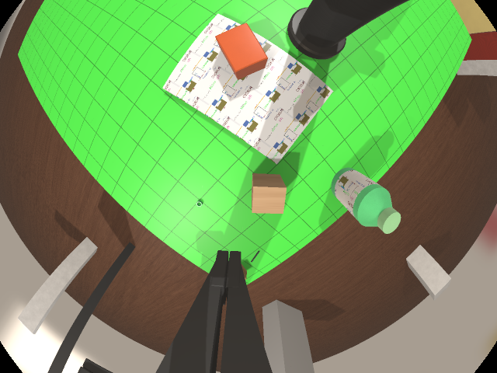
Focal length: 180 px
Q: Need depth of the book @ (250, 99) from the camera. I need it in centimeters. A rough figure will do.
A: Roughly 23 centimeters.
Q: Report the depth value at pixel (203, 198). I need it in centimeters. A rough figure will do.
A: Roughly 30 centimeters.
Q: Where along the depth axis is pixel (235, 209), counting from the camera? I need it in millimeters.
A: Roughly 306 millimeters.
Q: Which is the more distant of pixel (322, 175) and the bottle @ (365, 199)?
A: Pixel (322, 175).
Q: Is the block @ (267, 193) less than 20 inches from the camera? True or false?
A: True.
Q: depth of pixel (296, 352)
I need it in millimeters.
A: Roughly 1009 millimeters.
